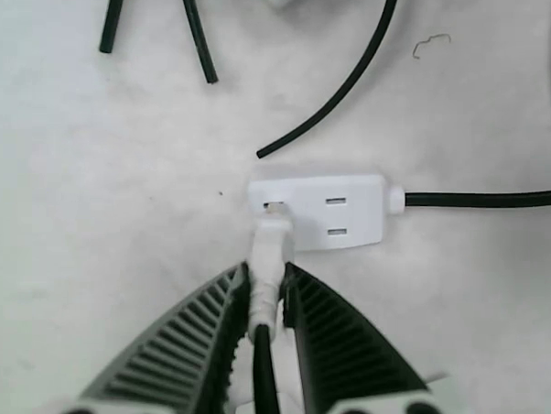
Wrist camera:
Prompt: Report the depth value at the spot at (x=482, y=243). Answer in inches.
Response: I'd estimate 6.8 in.

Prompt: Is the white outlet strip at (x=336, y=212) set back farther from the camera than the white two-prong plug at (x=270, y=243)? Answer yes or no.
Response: Yes.

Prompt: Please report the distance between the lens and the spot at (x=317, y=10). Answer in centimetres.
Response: 14.1 cm.

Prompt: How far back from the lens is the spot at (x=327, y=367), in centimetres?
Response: 8.8 cm or so.

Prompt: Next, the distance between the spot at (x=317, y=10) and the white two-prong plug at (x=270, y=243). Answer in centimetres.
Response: About 8.1 cm, straight-line.

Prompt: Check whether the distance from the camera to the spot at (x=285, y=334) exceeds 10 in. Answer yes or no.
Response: No.

